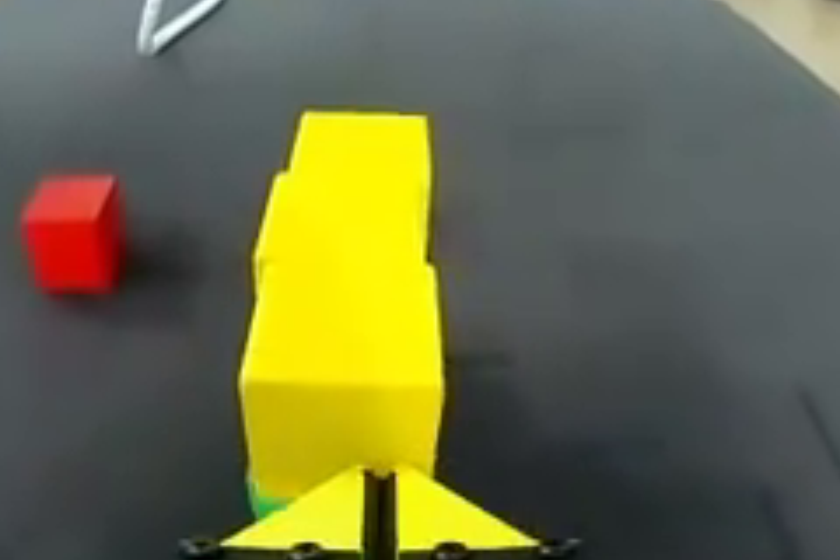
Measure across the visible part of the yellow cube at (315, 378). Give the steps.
Real size ≈ 2.8 cm
Endpoints: (239, 385), (441, 369)
Apparent size = √((441 - 239)² + (385 - 369)²) = 203 px
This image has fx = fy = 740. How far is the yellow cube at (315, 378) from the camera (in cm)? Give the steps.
Depth = focal length · real size / apparent size = 740 · 2.8 / 203 = 10.2 cm
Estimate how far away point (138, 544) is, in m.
0.167
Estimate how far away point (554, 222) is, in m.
0.303
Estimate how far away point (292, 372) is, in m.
0.100
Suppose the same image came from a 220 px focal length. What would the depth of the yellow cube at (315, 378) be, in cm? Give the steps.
Depth = focal length · real size / apparent size = 220 · 2.8 / 203 = 3.0 cm
